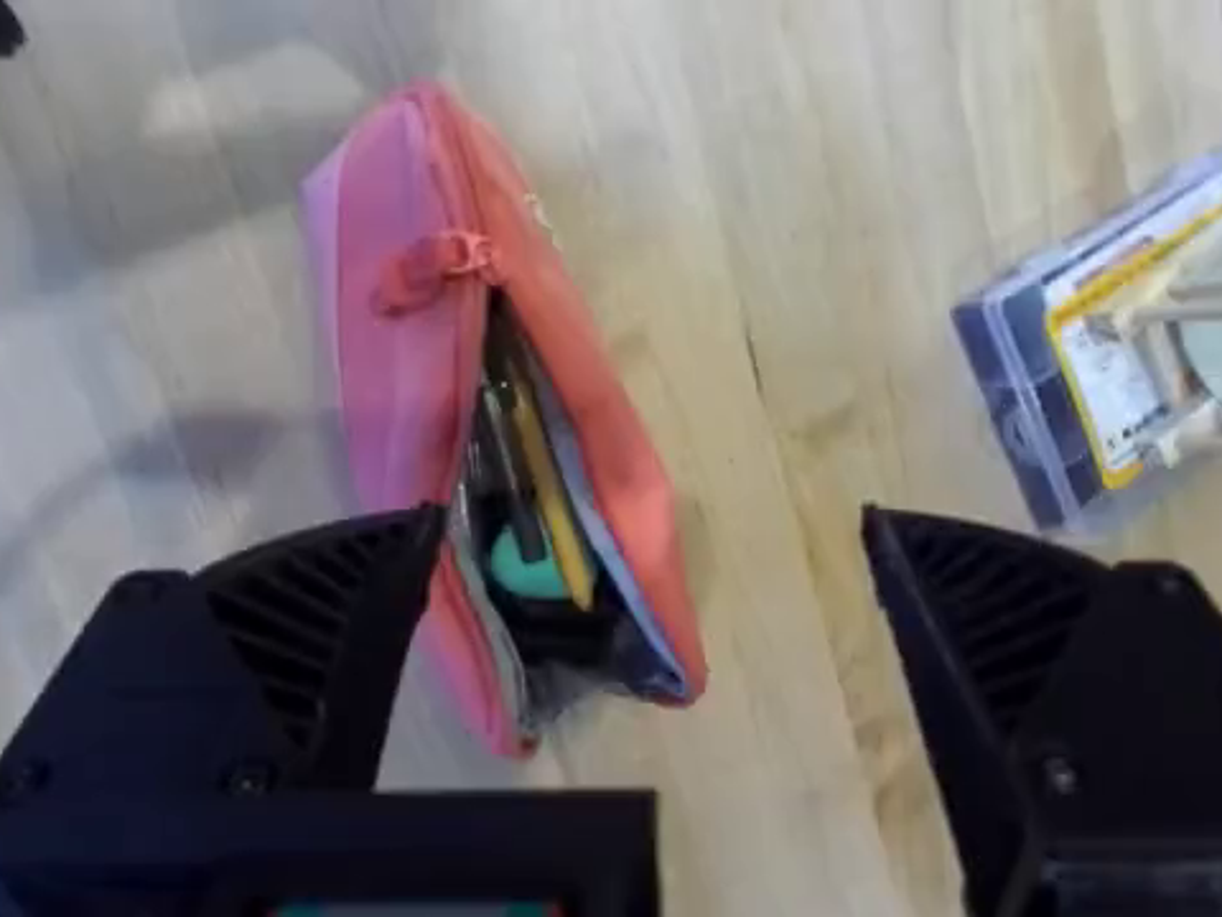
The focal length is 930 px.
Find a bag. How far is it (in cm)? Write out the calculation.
Pixel: (495, 431)
Opposite edges: (346, 138), (605, 683)
Apparent size = √((605 − 346)² + (683 − 138)²) = 603 px
Physical size ≈ 22.2 cm
Depth = focal length × physical size / apparent size = 930 × 22.2 / 603 = 34.2 cm
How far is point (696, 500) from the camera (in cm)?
40.7
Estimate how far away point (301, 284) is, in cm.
34.4
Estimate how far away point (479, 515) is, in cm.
34.8
